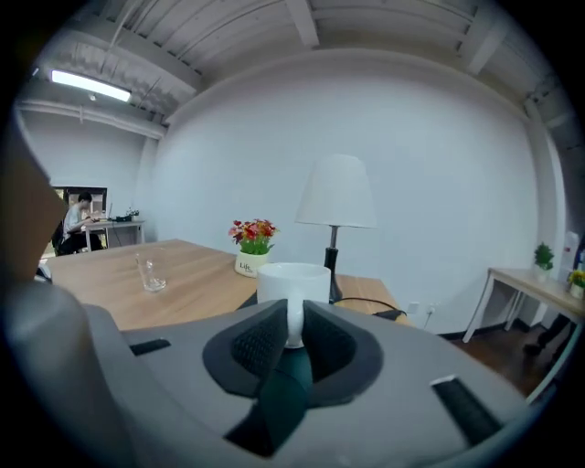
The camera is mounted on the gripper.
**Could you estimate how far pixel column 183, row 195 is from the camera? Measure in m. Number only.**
0.976

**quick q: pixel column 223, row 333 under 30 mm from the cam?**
no

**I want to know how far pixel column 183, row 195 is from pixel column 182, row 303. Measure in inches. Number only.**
44.2

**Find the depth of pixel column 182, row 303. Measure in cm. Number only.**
23.7

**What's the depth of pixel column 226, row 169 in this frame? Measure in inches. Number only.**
34.8

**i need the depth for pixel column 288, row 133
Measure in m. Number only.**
0.795

